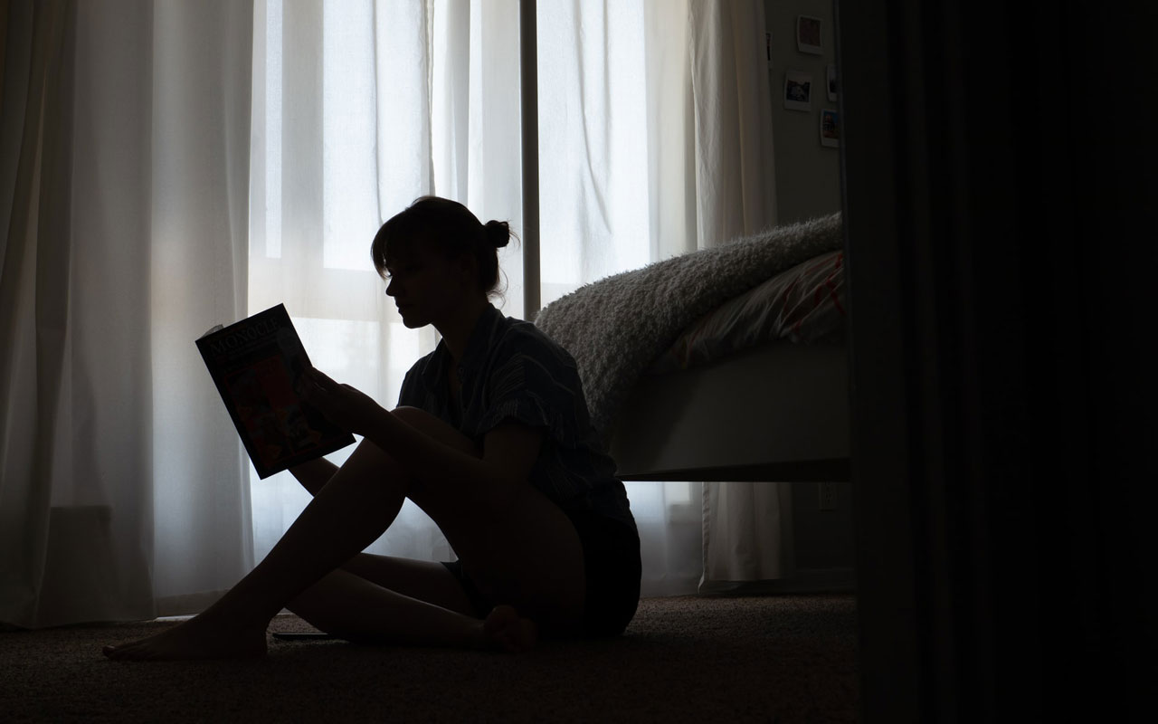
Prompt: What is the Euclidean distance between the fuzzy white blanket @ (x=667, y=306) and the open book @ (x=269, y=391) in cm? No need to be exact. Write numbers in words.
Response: seventy-eight centimetres

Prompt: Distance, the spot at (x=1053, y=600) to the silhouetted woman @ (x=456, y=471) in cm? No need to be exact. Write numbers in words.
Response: one hundred nine centimetres

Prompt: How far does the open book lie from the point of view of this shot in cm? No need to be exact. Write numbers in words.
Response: two hundred forty-two centimetres

